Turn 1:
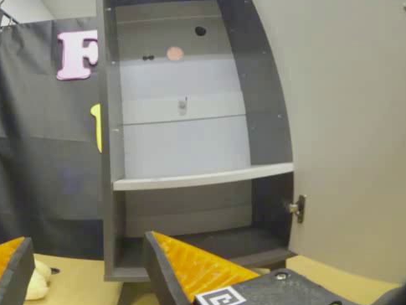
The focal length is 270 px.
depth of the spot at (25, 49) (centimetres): 88.0
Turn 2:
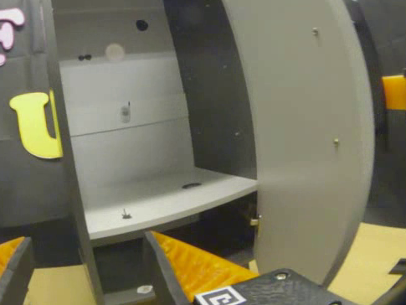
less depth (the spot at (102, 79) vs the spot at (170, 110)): spot at (102, 79)
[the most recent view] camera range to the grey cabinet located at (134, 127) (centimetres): 61.3
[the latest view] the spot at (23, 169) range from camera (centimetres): 71.3
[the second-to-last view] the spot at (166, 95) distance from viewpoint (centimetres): 52.0
